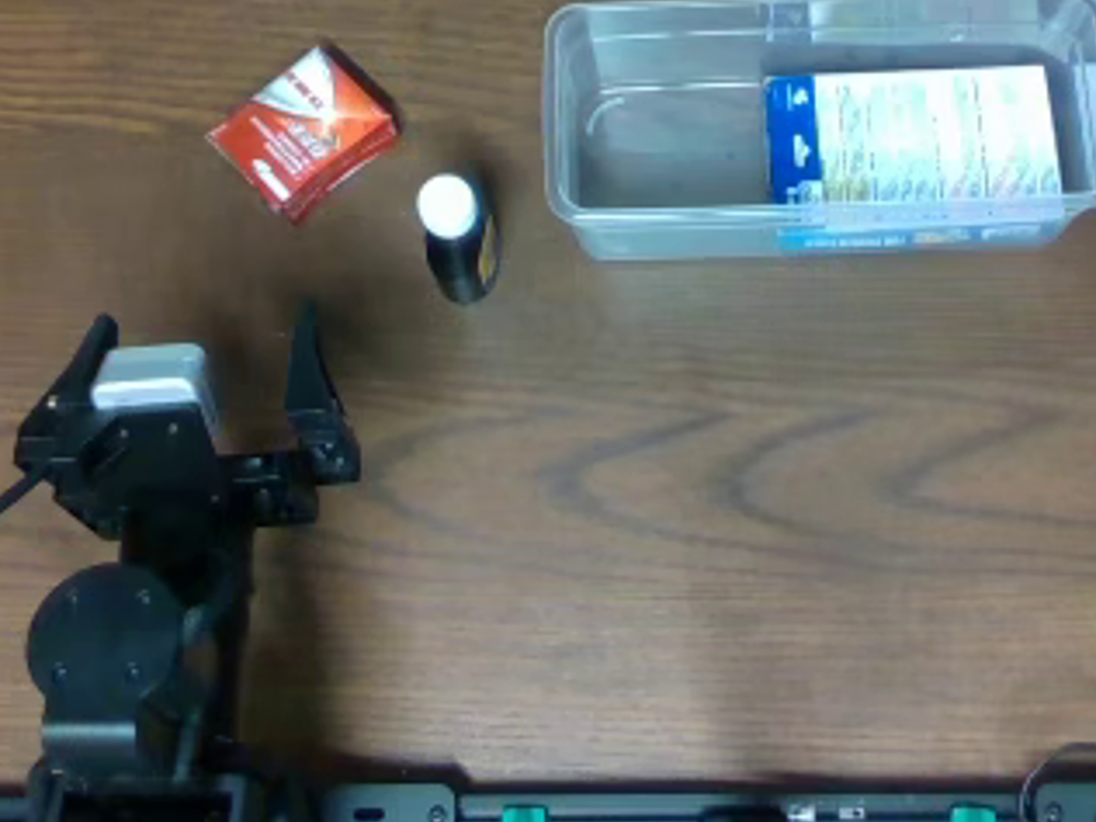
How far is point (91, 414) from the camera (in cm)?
75.2
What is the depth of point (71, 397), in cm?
71.0
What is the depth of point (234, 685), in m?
0.668
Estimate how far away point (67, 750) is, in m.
0.575
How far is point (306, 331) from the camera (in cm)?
73.7
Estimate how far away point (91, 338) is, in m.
0.739
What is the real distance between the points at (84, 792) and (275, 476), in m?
0.149
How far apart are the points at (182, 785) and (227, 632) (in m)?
0.064
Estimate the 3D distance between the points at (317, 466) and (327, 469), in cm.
0.6
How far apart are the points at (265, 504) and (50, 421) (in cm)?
10.1
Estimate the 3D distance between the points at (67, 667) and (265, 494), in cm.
13.7
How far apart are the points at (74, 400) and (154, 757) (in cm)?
18.3
